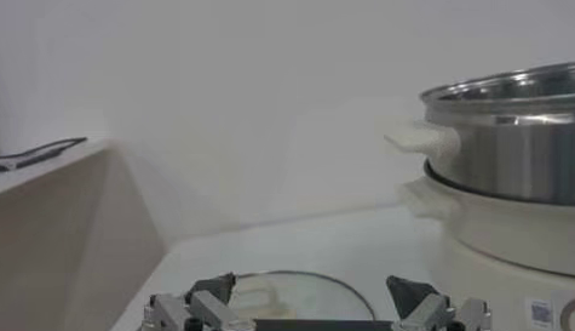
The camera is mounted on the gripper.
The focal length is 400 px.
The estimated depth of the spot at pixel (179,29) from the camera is 678 mm.
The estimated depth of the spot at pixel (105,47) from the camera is 690 mm.
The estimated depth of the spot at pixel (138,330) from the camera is 486 mm.
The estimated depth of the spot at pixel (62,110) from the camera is 717 mm.
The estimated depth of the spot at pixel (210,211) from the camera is 742 mm.
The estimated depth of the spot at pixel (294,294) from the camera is 500 mm.
